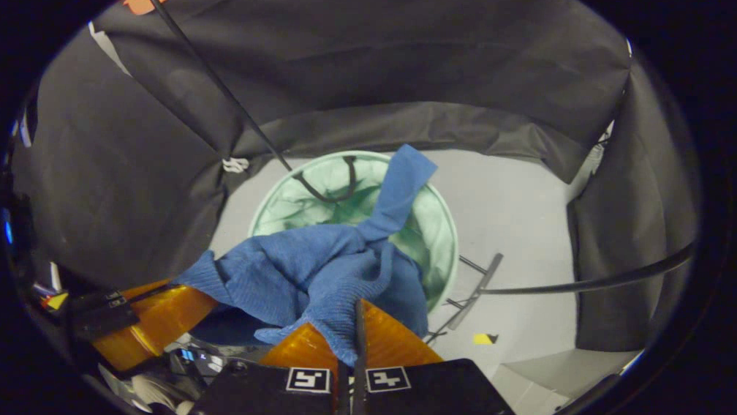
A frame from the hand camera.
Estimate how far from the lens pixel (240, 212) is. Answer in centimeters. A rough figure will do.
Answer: Pixel (240, 212) sits 104 centimeters from the camera.
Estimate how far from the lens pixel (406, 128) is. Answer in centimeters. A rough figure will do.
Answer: Pixel (406, 128) sits 89 centimeters from the camera.
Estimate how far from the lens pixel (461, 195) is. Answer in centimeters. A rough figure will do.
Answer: Pixel (461, 195) sits 89 centimeters from the camera.
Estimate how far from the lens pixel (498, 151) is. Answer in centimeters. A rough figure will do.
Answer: Pixel (498, 151) sits 90 centimeters from the camera.
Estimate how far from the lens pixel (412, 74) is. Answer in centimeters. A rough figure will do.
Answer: Pixel (412, 74) sits 67 centimeters from the camera.
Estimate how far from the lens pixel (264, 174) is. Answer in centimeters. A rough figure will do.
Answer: Pixel (264, 174) sits 108 centimeters from the camera.
